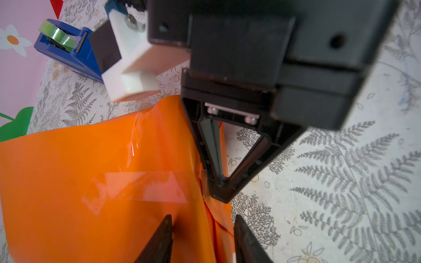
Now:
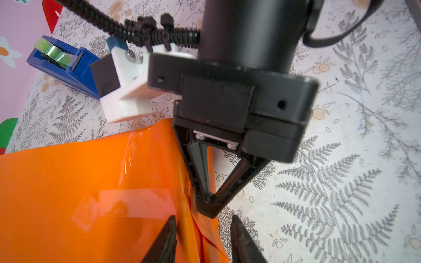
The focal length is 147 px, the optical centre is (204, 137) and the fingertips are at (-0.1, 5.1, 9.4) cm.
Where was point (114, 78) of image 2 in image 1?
[115, 48]
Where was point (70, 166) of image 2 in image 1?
[78, 149]
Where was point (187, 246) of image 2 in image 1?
[199, 230]
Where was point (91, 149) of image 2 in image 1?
[98, 132]
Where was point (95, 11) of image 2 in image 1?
out of view
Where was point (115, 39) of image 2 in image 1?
[113, 2]
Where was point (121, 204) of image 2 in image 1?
[129, 187]
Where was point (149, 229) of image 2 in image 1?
[158, 213]
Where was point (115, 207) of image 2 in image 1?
[123, 190]
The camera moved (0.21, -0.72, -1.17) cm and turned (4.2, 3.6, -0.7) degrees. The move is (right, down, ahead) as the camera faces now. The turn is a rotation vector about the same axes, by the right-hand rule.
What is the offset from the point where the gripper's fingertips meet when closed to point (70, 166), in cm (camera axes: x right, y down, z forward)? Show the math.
In image 1: (78, 149)
Lens distortion: small
Without the rotation = (78, 149) rotated by (-4.2, -3.6, 0.7) degrees = (60, 159)
Disparity in x = 60 − 70 = -10 px
Pixels from centre = 60 − 204 = -144 px
Depth = (focal length × move right − pixels from centre × move ahead) ÷ disparity = (147 × 0.21 − (-144) × (-1.17)) ÷ (-10) = (30.87 − 168.48) ÷ (-10) = -137.61 ÷ (-10) = 13.8 cm
Right of the camera ≈ -12.6 cm
Down from the camera ≈ 2.5 cm
Offset = (right, down, depth) − fingertips = (-12.6, 2.5, 13.8) − (-0.1, 5.1, 9.4) = (-12.5, -2.6, 4.4) cm
Between the fingers? no
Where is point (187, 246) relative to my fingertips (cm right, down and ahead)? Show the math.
In image 1: (199, 230)
Lens distortion: small
Without the rotation = (199, 230) rotated by (-4.2, -3.6, 0.7) degrees = (188, 246)
Disparity in x = 188 − 187 = 1 px, too small to triangulate
Estimated depth ≈ 9.2 cm
Right of the camera ≈ -1.0 cm
Down from the camera ≈ 6.3 cm
Offset = (right, down, depth) − fingertips = (-1.0, 6.3, 9.2) − (-0.1, 5.1, 9.4) = (-0.9, 1.2, -0.2) cm
Between the fingers? yes
